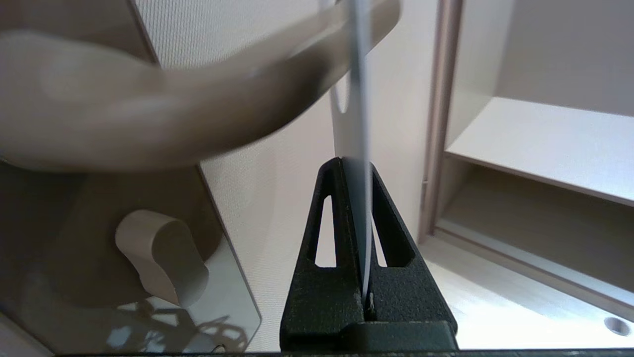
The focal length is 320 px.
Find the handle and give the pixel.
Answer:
(197, 109)

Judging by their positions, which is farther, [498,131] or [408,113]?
[498,131]

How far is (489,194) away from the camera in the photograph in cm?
122.9

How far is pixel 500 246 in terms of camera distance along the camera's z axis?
3.509 feet

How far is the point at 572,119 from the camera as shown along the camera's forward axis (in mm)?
1032

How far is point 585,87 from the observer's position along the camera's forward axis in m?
1.023

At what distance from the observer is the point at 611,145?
2.997 feet

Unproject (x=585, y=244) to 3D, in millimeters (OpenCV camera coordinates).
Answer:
(878, 205, 1034)

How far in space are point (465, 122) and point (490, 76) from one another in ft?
0.646

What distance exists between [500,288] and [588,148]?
49.3cm

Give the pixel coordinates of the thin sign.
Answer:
(353, 124)

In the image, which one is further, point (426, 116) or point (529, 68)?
point (529, 68)

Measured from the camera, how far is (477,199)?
47.93 inches

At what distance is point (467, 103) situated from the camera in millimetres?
1003

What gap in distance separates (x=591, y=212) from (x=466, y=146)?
1.837 feet

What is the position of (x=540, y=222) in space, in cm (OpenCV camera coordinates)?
(78.8, 14.2, 111.6)

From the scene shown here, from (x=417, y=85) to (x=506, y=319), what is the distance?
2.440ft

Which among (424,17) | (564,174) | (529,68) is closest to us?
(424,17)

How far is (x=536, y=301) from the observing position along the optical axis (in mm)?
974
